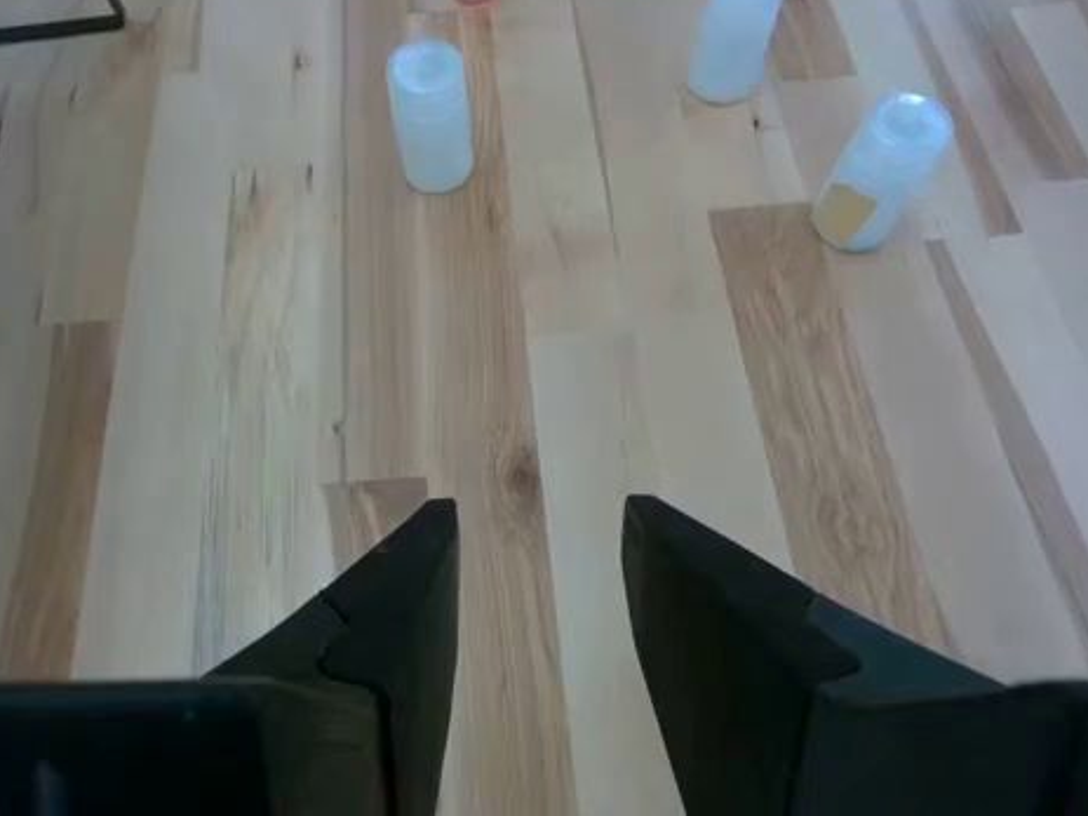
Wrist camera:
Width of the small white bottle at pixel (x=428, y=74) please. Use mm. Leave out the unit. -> 32
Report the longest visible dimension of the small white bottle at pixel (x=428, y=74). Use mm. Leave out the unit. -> 65
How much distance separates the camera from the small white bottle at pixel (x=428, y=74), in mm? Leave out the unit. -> 305
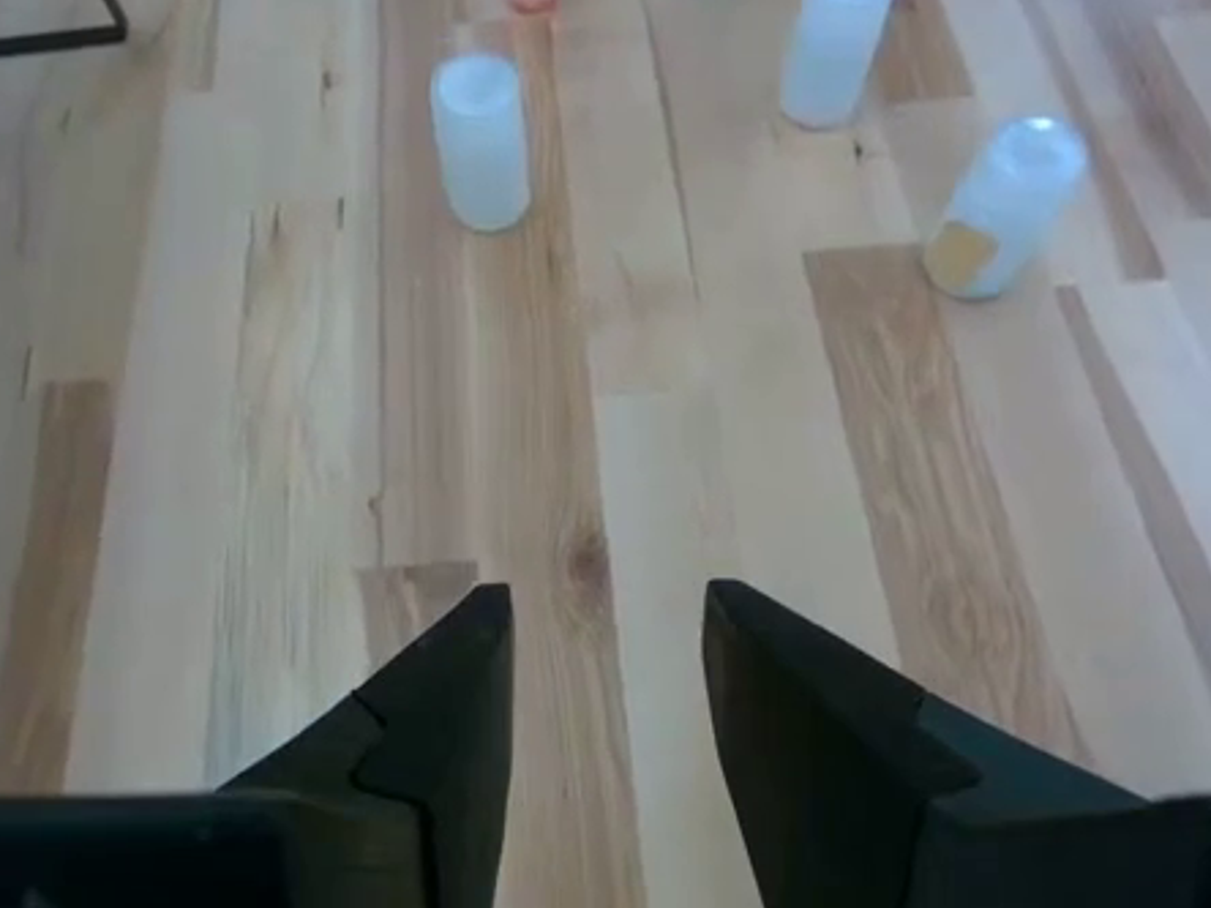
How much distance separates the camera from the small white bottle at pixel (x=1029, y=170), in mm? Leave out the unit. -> 282
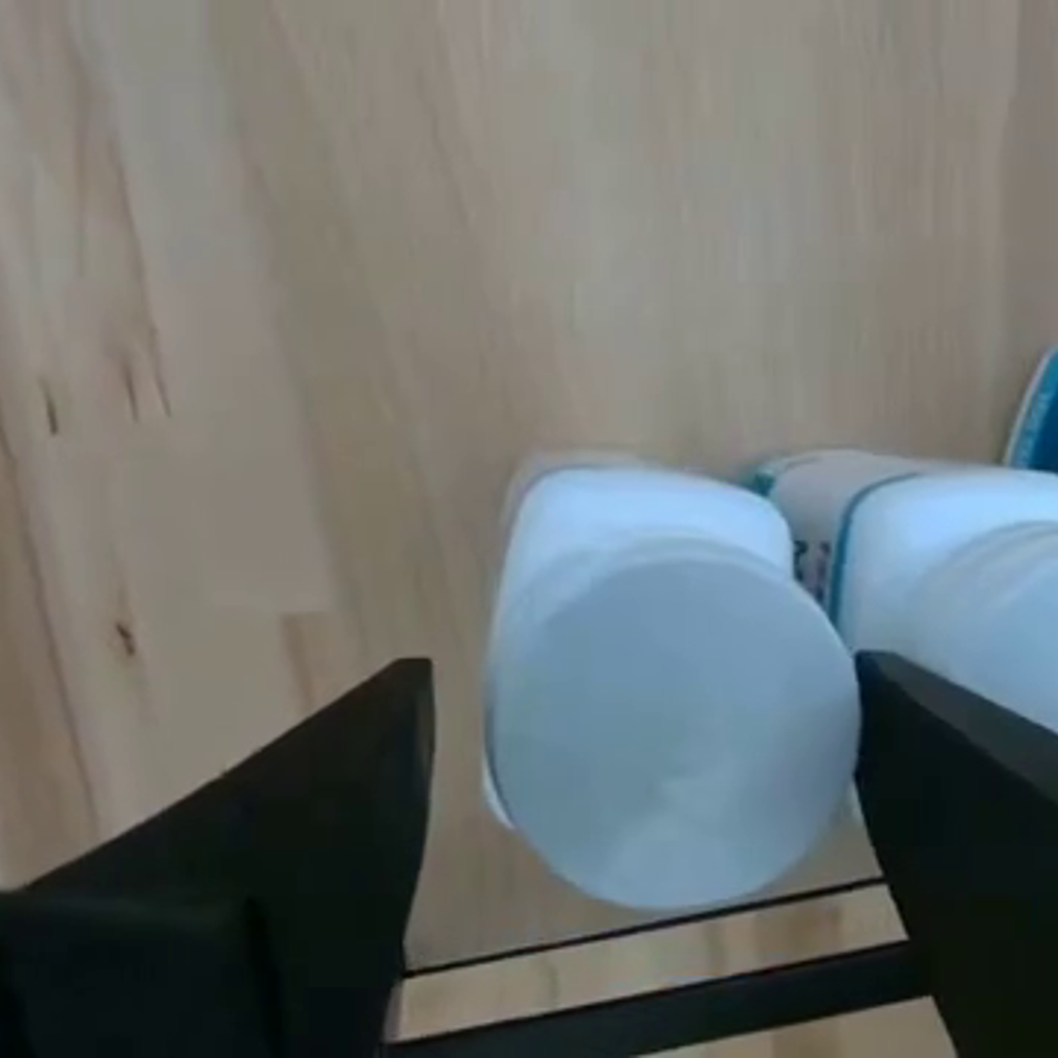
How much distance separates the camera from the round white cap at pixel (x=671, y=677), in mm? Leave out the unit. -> 95
